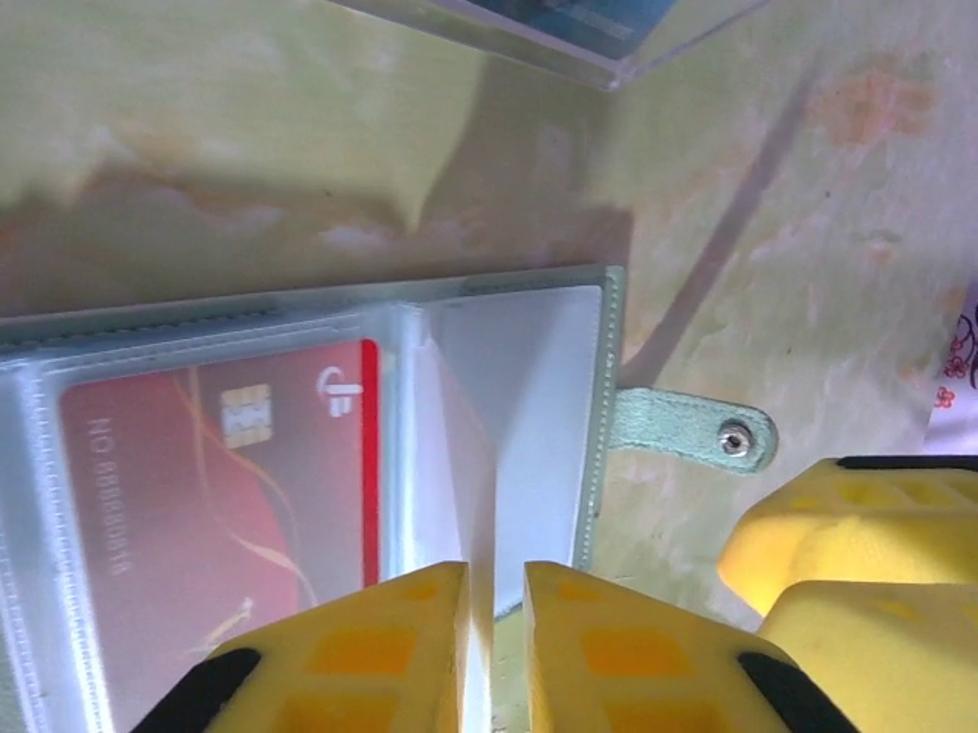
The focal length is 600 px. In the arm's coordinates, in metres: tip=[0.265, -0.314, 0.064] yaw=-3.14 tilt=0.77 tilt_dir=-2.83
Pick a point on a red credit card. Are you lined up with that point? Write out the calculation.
Red credit card: at (225, 477)
Spot straight below the gripper: (361, 465)
Error right in the picture ≈ -0.027 m
Error up in the picture ≈ 0.006 m
Picture right, in the arm's axes = (cos(yaw), sin(yaw)) = (cos(-3.14), sin(-3.14)) = (-1.000, -0.002)
Picture up, in the arm's axes = (-sin(yaw), cos(yaw)) = (0.002, -1.000)
Move = error right × picture right + error up × picture up = -0.027 × (-1.000, -0.002) + 0.006 × (0.002, -1.000) = (0.027, -0.006) m
Goal = tip + move = (0.265, -0.314) + (0.027, -0.006) = (0.292, -0.320) m
Length of the move = √(0.027² + (-0.006)²) = 0.028 m
Lined up (within 0.02 m)? 0.028 ≥ 0.02, so no
